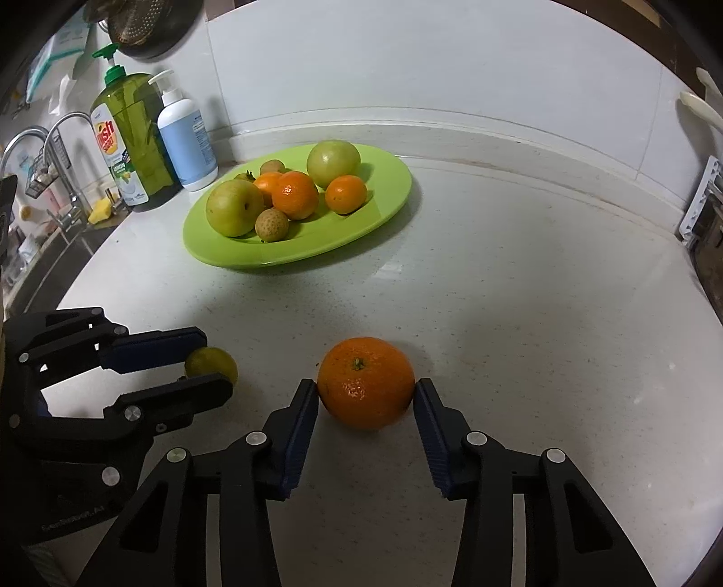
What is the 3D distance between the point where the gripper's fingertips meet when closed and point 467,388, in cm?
5.1

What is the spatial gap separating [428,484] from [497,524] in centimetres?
6.9

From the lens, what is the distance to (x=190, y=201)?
292 millimetres

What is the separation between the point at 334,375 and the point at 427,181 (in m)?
0.231

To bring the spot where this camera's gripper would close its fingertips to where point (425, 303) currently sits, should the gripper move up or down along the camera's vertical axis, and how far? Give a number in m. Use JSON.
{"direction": "up", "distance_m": 0.041}

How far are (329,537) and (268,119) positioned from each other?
1.414ft

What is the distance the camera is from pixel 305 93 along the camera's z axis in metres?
0.262

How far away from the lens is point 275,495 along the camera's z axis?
0.062 meters

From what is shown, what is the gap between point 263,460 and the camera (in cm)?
7.0

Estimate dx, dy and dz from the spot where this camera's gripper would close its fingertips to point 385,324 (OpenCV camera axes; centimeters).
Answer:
(1.1, -2.9, 3.0)

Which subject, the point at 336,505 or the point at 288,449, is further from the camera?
the point at 336,505

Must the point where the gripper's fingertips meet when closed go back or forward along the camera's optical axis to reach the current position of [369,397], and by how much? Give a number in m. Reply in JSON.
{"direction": "back", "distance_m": 0.027}

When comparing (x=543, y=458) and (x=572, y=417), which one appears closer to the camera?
(x=543, y=458)

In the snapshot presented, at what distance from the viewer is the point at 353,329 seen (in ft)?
0.520

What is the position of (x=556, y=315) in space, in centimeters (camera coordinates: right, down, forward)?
(12.6, 0.3, 15.3)

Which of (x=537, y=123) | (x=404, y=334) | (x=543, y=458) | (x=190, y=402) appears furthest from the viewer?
(x=537, y=123)

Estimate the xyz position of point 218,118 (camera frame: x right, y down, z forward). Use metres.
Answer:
(-0.217, -0.286, 0.297)

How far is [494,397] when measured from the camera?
0.419 ft

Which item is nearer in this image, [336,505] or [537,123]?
[336,505]

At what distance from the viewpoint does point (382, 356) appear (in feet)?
0.358

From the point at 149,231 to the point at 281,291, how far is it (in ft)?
0.810

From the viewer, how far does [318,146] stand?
218 millimetres

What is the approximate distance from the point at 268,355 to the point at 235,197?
122mm

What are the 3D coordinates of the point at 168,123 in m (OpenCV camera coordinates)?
(-0.241, -0.230, 0.218)

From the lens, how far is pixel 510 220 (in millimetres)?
214

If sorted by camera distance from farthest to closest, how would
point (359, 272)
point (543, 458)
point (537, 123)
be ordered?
1. point (537, 123)
2. point (359, 272)
3. point (543, 458)

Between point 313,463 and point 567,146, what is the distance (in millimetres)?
397
